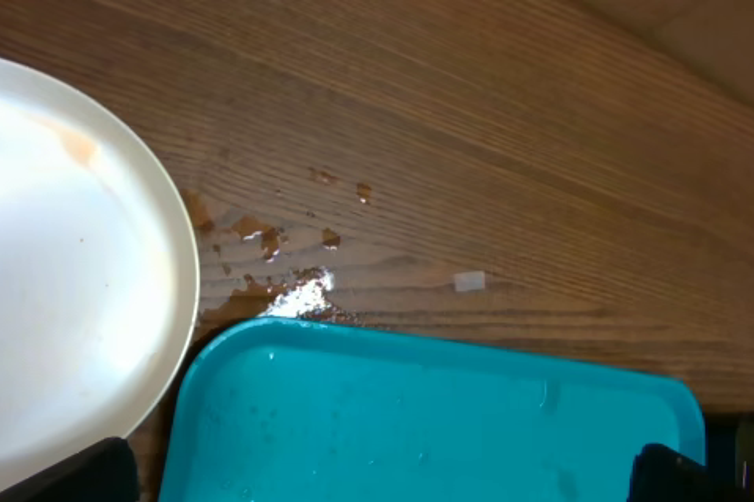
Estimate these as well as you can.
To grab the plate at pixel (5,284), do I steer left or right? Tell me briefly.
From what I can see, left.
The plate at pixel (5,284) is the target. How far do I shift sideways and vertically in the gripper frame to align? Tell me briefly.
It's 16.8 centimeters left and 2.7 centimeters down.
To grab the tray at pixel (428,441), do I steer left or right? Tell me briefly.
From what I can see, right.
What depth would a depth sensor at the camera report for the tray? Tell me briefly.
That's 32.0 centimeters.
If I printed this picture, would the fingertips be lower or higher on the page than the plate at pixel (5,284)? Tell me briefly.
The fingertips are lower in the picture.
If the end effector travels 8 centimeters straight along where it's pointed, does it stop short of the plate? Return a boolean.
True
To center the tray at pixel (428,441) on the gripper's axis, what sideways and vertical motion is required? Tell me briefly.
You'd move 2.8 centimeters right and 15.7 centimeters down.
